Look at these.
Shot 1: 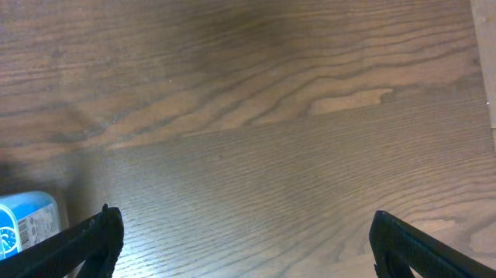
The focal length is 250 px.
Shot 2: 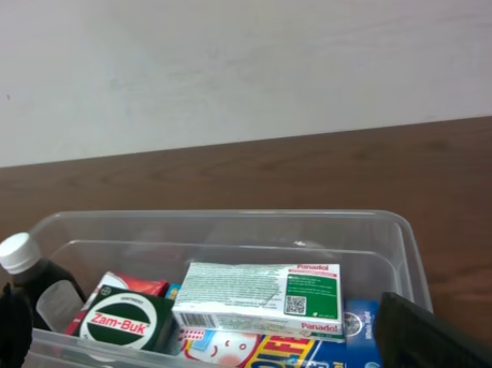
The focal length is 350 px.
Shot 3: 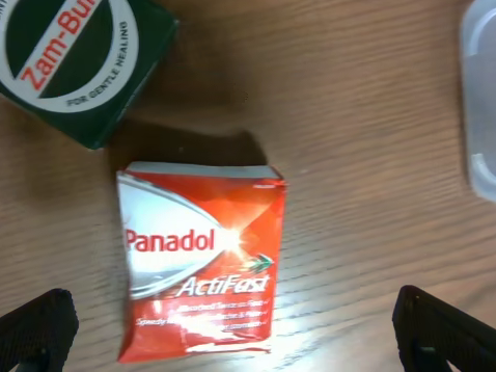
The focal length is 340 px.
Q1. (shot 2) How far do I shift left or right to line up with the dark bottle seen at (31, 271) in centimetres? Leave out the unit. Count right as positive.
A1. -13.9

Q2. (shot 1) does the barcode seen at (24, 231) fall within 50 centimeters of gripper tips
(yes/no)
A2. yes

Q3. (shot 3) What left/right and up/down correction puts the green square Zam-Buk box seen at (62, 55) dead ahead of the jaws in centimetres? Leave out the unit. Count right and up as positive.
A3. (-6.2, 6.1)

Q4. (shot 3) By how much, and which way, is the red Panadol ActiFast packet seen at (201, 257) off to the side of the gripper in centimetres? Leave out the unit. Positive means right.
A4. -1.0

